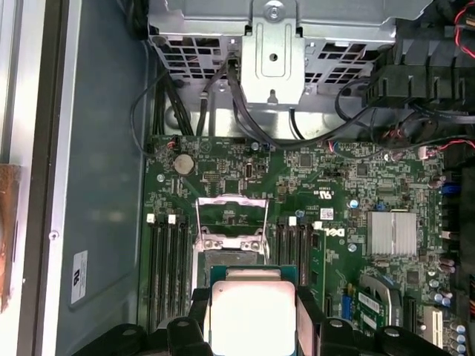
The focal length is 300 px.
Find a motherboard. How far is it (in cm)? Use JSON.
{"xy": [230, 202], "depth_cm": 29.7}
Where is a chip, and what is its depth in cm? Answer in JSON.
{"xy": [413, 274], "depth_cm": 29.0}
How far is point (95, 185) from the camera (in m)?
0.20
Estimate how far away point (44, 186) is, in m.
0.15
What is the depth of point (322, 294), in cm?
26.0
